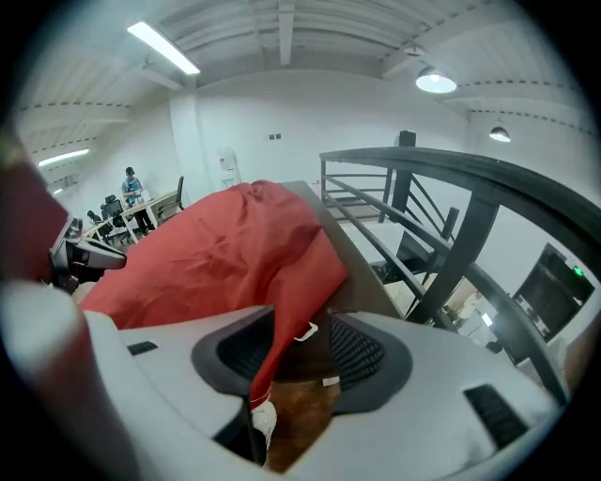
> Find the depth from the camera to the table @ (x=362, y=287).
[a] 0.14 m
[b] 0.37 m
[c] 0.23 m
[c]
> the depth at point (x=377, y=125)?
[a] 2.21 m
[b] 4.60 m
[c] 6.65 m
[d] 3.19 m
[a]
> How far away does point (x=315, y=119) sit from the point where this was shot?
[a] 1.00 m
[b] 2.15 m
[b]
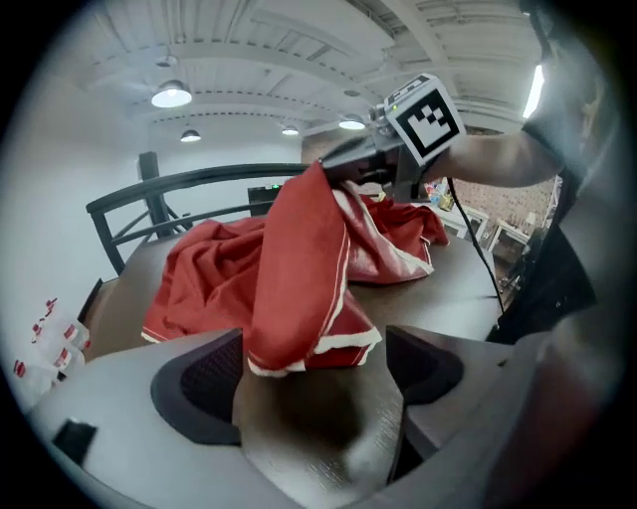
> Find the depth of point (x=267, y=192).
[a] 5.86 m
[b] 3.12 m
[a]
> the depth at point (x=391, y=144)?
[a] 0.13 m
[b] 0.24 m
[a]
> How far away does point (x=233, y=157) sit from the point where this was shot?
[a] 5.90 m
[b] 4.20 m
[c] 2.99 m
[b]
